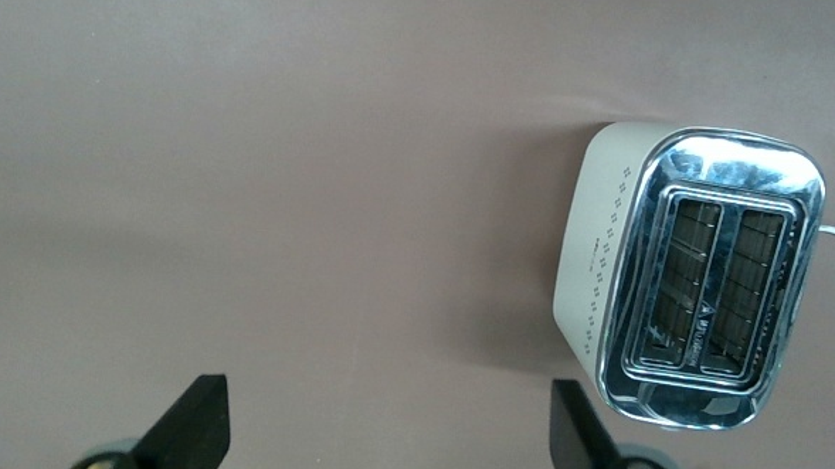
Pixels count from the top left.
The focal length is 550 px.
Where's the toaster at pixel column 692, row 224 relative to the claw, left or right?
Answer: right
remaining end effector advance to the toaster at pixel column 692, row 224? In centimetres, please.
Answer: 29.1 cm
